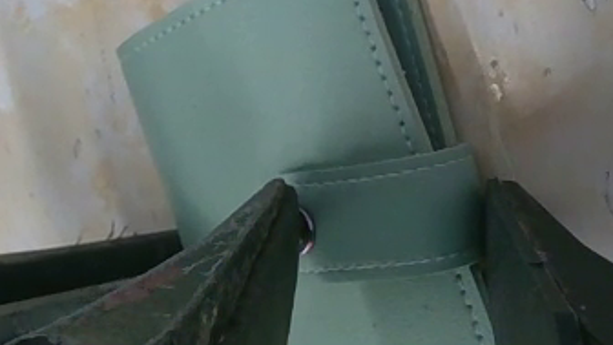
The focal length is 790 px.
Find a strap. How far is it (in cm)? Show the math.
Pixel: (391, 209)
Endpoints: (380, 163), (399, 277)
Span in pixels = √((399 − 380)² + (277 − 163)²) = 116 px
Actual span ≈ 2.2 cm
Distance = focal length × actual span ÷ span in pixels = 790 × 2.2 ÷ 116 = 15.0 cm
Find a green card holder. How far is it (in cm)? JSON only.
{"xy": [283, 84], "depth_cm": 15.9}
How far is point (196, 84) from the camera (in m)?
0.173
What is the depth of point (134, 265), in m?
0.188
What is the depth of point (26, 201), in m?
0.257
